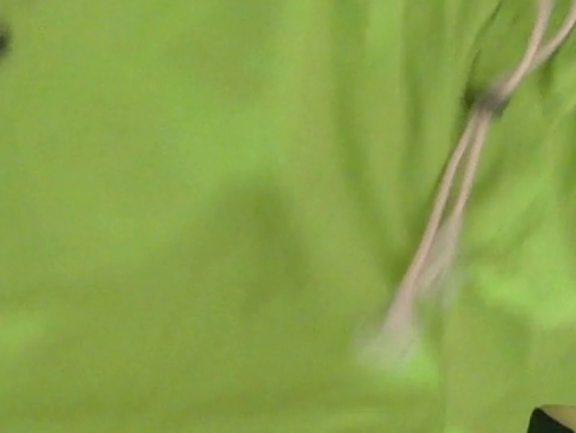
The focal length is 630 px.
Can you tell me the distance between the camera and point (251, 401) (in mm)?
301

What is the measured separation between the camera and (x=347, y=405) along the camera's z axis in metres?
0.321

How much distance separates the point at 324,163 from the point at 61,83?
0.130 meters

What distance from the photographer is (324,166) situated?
0.315 meters

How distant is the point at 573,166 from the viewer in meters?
0.379

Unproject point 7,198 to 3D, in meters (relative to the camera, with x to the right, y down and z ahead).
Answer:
(-0.118, -0.007, 0.258)

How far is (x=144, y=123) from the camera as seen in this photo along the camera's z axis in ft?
0.919

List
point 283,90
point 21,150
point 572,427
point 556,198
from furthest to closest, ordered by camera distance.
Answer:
point 556,198, point 283,90, point 21,150, point 572,427

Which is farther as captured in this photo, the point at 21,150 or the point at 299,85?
the point at 299,85

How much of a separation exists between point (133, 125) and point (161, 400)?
0.125 m

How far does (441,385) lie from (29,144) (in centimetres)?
24.2

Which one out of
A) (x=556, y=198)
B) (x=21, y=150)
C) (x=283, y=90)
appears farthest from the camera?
(x=556, y=198)

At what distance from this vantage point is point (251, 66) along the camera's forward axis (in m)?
0.299

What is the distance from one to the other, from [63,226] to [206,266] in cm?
6.7

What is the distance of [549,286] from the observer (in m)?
0.371

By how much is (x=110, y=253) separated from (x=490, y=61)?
0.759 feet

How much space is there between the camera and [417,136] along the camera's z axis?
13.23 inches

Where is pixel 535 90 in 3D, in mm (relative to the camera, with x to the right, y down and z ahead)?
(142, -73, 368)

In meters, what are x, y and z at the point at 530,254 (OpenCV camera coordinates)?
(0.138, 0.022, 0.366)

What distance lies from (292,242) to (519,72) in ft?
0.540

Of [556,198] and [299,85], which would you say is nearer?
[299,85]

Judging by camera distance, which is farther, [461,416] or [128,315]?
[461,416]

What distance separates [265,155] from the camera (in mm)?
303
